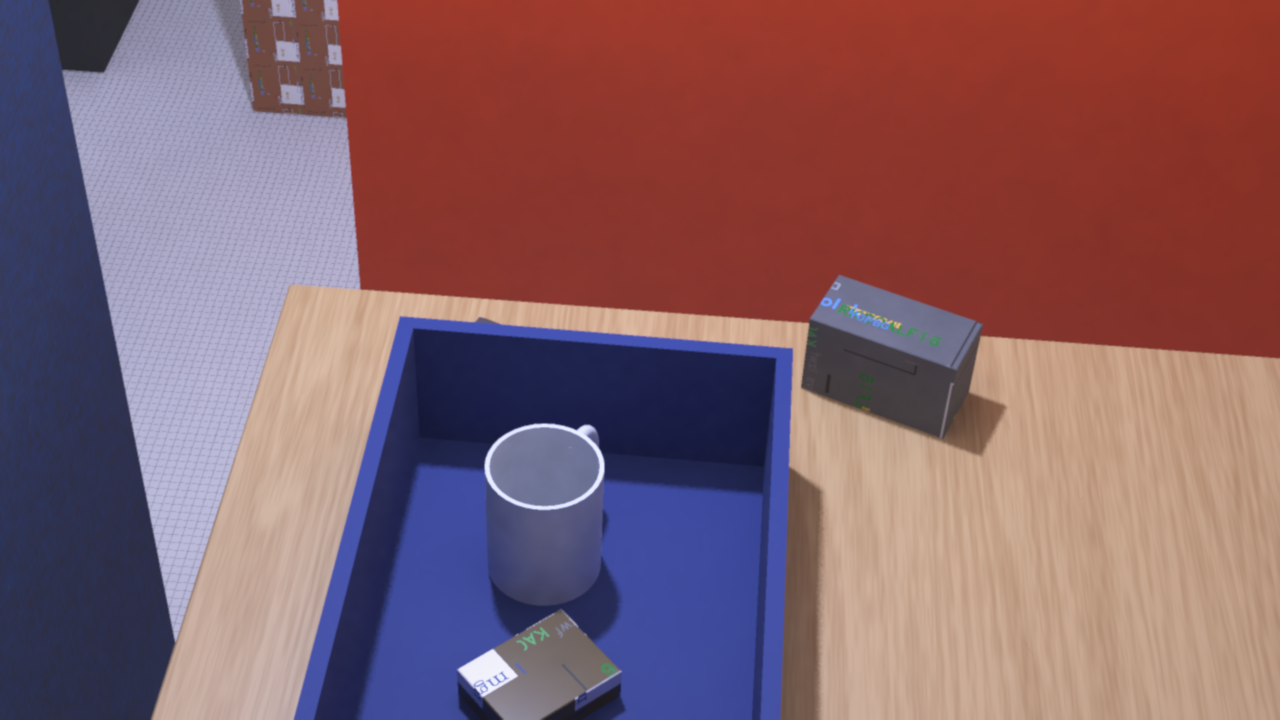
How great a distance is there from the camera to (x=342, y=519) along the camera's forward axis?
1.478m

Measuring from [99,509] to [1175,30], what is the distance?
3.553ft

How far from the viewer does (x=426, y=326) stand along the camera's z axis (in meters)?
1.465

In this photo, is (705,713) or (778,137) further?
(778,137)

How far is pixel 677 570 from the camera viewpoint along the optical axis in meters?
1.449

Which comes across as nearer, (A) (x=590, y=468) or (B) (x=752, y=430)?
(A) (x=590, y=468)

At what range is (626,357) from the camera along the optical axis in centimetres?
146.5

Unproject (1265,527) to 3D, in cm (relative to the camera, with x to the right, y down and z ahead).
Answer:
(48.8, 13.1, 150.8)

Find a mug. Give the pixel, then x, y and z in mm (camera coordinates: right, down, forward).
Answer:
(544, 537), at (-68, 126, 1369)

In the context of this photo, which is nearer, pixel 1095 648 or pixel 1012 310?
pixel 1095 648

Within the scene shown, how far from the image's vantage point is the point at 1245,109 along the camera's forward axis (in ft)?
6.085

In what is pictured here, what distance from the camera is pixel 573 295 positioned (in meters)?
2.075

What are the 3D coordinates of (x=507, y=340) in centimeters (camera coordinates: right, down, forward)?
(-10.0, -1.5, 146.4)

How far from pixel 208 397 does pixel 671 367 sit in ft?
3.883

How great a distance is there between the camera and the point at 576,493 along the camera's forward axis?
1.447 metres

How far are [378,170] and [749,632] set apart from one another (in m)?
0.776

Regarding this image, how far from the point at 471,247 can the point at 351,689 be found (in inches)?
31.38

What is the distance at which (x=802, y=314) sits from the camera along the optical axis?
2070 mm
